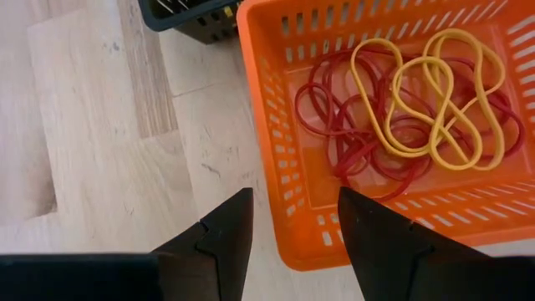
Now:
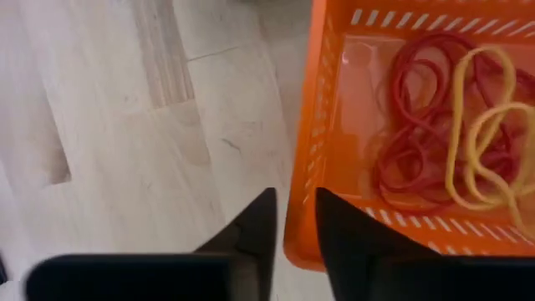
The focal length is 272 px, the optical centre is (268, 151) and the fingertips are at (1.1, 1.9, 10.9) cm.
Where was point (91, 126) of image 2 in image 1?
[82, 157]
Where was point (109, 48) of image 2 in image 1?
[104, 88]
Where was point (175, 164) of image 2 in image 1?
[157, 190]
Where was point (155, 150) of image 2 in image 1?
[139, 178]
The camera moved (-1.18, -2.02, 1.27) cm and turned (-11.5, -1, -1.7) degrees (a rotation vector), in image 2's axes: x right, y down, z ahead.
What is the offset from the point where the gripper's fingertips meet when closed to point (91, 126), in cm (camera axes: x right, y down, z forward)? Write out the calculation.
In image 1: (82, 157)
Lens distortion: small
Corrected for the turn = (82, 157) rotated by (11.5, 1, 1.7) degrees = (86, 97)
Shift in y = 97 − 126 = -29 px
Pixels from centre = 97 − 151 = -54 px
Depth = (focal length × move down − pixels from centre × move ahead) ÷ shift = (272 × (-2.02) − (-54) × 1.27) ÷ (-29) = (-549.44 − (-68.58)) ÷ (-29) = -480.86 ÷ (-29) = 16.6 cm
Right of the camera = (x − centre x) × depth ÷ focal length = (91 − 268) × 16.6 ÷ 272 = -10.8 cm
Down from the camera = (y − centre y) × depth ÷ focal length = (126 − 151) × 16.6 ÷ 272 = -1.5 cm
Offset = (right, down, depth) − fingertips = (-10.8, -1.5, 16.6) − (1.1, 1.9, 10.9) = (-11.9, -3.4, 5.7) cm
Would the fingertips close on that exact spot? no
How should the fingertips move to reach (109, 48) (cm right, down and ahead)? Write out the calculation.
In image 1: (104, 88)
Lens distortion: small
Corrected for the turn = (104, 88) rotated by (11.5, 1, 1.7) degrees = (102, 23)
Shift in y = 23 − 48 = -25 px
Pixels from centre = 23 − 151 = -128 px
Depth = (focal length × move down − pixels from centre × move ahead) ÷ shift = (272 × (-2.02) − (-128) × 1.27) ÷ (-25) = (-549.44 − (-162.56)) ÷ (-25) = -386.88 ÷ (-25) = 15.5 cm
Right of the camera = (x − centre x) × depth ÷ focal length = (109 − 268) × 15.5 ÷ 272 = -9.1 cm
Down from the camera = (y − centre y) × depth ÷ focal length = (48 − 151) × 15.5 ÷ 272 = -5.9 cm
Offset = (right, down, depth) − fingertips = (-9.1, -5.9, 15.5) − (1.1, 1.9, 10.9) = (-10.2, -7.8, 4.6) cm
Would the fingertips close on that exact spot? no
